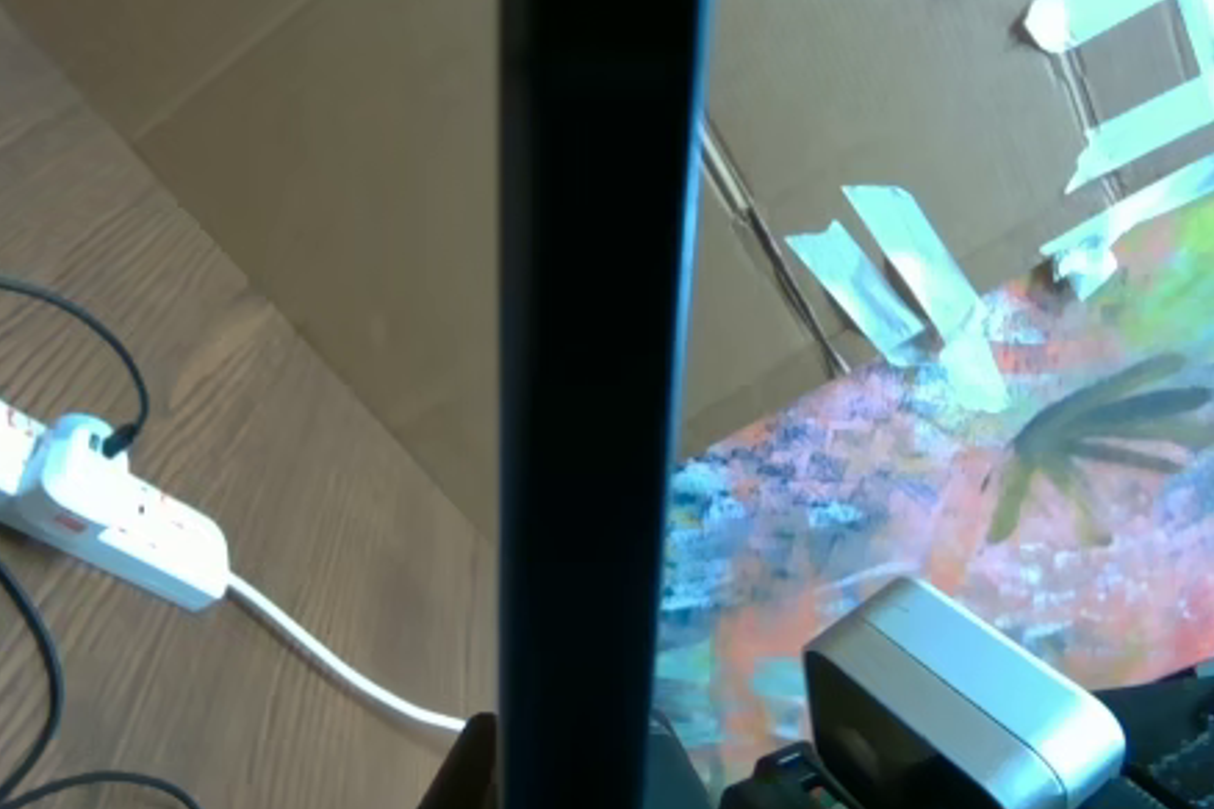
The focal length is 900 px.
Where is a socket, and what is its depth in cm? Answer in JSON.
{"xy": [12, 466], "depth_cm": 48.6}
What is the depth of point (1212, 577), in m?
1.17
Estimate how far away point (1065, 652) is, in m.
1.25
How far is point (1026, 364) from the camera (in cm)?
100.2
